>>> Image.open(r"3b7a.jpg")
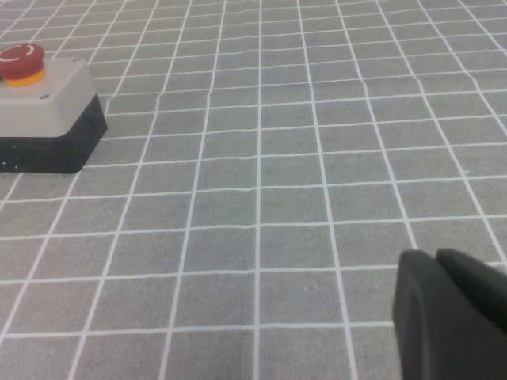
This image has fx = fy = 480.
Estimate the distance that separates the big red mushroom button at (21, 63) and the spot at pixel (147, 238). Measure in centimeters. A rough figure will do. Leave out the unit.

16

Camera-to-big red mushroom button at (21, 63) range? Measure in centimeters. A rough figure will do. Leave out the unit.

35

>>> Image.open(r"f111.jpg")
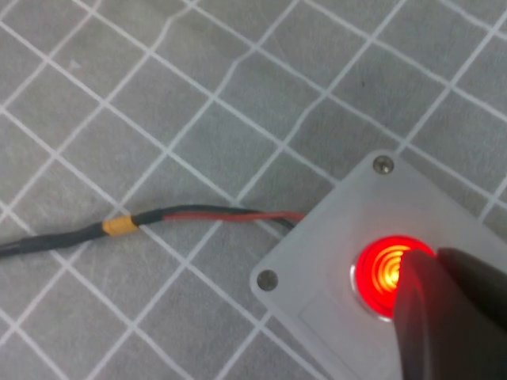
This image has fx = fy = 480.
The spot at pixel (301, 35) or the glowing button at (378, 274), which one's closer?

glowing button at (378, 274)

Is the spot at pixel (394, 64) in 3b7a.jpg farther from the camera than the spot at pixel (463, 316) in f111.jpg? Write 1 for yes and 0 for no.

1

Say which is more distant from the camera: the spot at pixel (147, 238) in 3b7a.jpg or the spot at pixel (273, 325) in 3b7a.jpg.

spot at pixel (147, 238) in 3b7a.jpg

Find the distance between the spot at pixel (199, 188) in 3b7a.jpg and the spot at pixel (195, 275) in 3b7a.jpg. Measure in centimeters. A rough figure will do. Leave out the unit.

8

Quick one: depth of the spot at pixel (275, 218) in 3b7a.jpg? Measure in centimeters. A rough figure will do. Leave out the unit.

33

